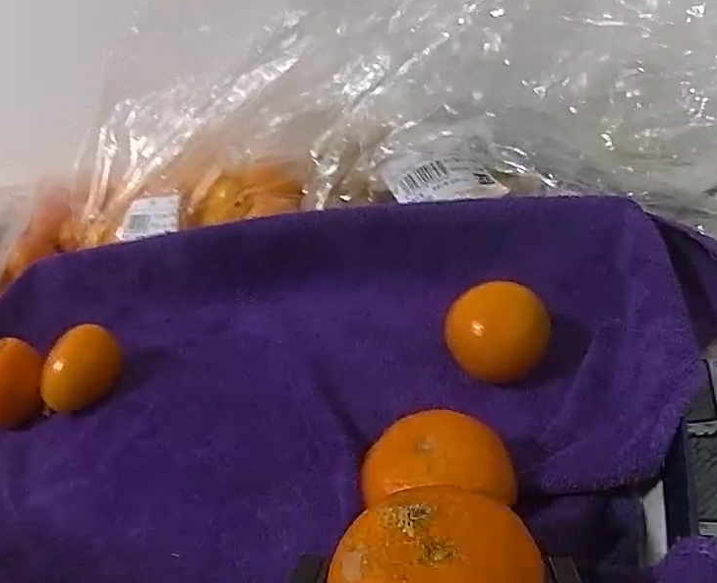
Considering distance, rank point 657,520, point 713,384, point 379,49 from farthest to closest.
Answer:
point 379,49 → point 713,384 → point 657,520

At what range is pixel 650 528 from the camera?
0.425ft

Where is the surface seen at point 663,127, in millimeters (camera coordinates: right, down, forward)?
(154, -93, 283)

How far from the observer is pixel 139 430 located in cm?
22.6

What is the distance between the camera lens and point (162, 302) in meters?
0.29

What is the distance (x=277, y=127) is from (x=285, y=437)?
0.730 feet

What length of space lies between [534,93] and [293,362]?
0.19 meters

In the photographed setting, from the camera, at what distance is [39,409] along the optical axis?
10.05 inches

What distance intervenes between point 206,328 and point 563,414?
0.17 m

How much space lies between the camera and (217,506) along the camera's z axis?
18.3 centimetres

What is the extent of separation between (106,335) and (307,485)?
0.407 feet

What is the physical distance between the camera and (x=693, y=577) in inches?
3.76

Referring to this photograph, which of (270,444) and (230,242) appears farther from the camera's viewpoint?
(230,242)

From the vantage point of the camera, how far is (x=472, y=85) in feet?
1.00

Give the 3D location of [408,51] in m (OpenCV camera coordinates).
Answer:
(0.024, -0.137, 0.324)

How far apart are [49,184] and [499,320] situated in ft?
1.30

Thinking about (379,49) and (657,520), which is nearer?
(657,520)

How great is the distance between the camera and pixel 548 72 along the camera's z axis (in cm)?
29.7

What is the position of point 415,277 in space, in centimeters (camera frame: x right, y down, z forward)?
(2.3, -0.6, 24.9)

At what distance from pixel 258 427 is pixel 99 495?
0.220ft

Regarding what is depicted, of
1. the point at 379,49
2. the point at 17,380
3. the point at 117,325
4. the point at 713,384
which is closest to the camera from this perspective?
the point at 713,384

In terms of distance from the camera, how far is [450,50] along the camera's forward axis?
310 mm

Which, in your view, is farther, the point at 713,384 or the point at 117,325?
the point at 117,325
